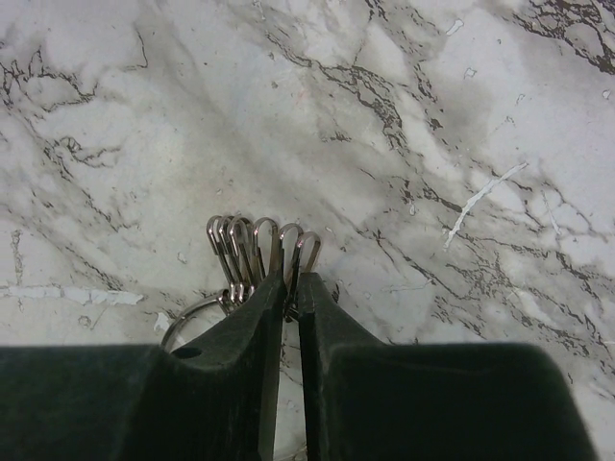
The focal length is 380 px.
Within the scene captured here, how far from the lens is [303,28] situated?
0.467ft

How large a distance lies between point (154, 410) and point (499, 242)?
0.470 feet

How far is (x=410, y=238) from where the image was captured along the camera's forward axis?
15.0cm

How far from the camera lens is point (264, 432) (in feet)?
0.275

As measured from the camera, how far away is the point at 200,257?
0.161 metres

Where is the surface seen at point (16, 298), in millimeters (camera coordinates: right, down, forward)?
(-136, 31, 174)

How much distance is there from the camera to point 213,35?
14.6cm

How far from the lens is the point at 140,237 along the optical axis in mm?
163

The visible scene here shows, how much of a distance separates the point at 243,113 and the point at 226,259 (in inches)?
2.36

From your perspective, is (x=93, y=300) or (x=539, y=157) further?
(x=93, y=300)

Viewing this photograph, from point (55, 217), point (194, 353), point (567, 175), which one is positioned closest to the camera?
point (194, 353)

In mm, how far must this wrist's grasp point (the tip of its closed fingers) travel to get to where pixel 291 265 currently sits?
8

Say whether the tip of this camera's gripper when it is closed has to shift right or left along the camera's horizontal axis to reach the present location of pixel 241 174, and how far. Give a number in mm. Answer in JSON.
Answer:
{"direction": "left", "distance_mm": 21}

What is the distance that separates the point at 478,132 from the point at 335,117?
54 millimetres

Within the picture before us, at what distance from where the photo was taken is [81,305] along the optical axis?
171 mm

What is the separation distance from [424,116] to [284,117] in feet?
0.175

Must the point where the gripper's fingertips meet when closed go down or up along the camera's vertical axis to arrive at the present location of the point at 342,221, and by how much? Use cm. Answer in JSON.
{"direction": "up", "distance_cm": 2.3}

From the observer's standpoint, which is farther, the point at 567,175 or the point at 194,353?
the point at 567,175

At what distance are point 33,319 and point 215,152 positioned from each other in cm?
11.9

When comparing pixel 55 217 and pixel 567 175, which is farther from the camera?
pixel 55 217

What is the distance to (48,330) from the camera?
0.175 m

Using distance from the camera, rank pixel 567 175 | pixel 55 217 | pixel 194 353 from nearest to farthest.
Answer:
pixel 194 353, pixel 567 175, pixel 55 217

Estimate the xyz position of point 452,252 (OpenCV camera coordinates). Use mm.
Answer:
(56, 8, 148)

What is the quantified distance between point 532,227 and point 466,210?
0.085 feet

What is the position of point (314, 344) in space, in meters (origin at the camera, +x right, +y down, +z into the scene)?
(0.001, 0.024, 0.080)

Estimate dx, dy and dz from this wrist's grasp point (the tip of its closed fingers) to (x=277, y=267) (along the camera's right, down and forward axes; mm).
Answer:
(-6, -4, 6)

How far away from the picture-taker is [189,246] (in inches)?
6.32
